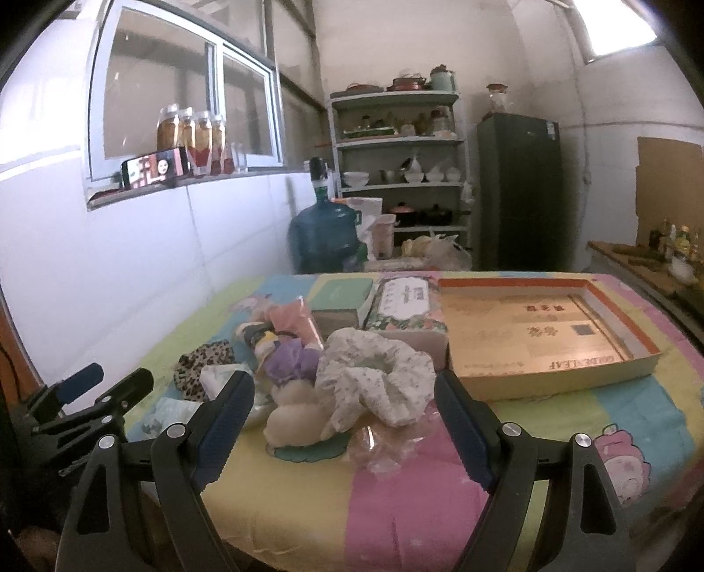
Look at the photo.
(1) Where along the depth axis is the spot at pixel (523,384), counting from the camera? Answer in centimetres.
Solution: 20 cm
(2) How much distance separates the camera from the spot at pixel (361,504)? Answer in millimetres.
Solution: 153 mm
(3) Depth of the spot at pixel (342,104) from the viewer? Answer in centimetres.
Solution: 169 cm
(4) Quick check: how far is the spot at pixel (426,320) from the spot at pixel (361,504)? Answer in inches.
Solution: 7 in
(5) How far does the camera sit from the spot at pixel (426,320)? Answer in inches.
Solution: 10 in
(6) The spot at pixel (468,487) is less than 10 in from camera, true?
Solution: yes
